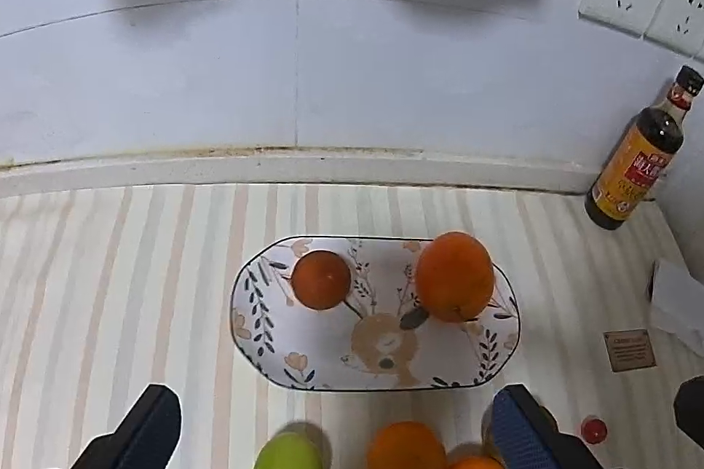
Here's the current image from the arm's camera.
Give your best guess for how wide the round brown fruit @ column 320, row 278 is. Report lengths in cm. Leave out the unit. 5.3
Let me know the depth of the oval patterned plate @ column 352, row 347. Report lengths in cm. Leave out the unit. 40.7
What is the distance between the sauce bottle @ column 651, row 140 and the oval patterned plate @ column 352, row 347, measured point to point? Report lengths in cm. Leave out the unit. 40.2
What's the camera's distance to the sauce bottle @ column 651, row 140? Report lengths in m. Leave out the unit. 0.392
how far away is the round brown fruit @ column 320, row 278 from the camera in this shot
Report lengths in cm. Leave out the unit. 38.7
